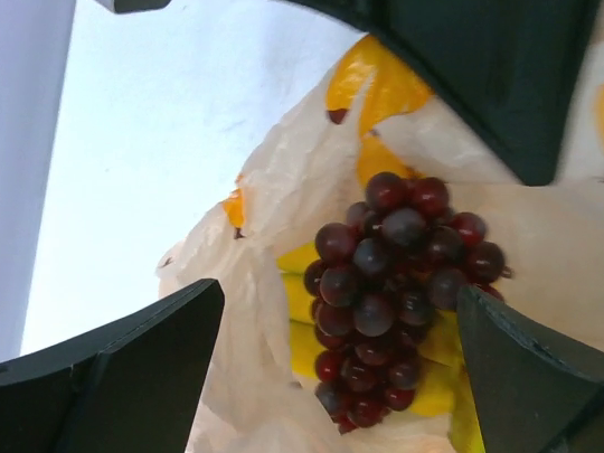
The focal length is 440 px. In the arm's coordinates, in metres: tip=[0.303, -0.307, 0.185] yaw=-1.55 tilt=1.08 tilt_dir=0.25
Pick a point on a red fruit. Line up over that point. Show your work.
Red fruit: at (474, 229)
Going straight down, the gripper lands at: (386, 297)
Error right in the image ≈ 0.037 m
Error up in the image ≈ 0.031 m
Image right, in the arm's axes = (cos(yaw), sin(yaw)) = (cos(-1.55), sin(-1.55)) = (0.021, -1.000)
Image up, in the arm's axes = (-sin(yaw), cos(yaw)) = (1.000, 0.021)
Move = error right × image right + error up × image up = 0.037 × (0.021, -1.000) + 0.031 × (1.000, 0.021) = (0.032, -0.036) m
Goal = tip + move = (0.303, -0.307) + (0.032, -0.036) = (0.335, -0.343) m
Length of the move = √(0.032² + (-0.036)²) = 0.048 m
Already lined up (within 0.02 m)? 0.048 ≥ 0.02, so no
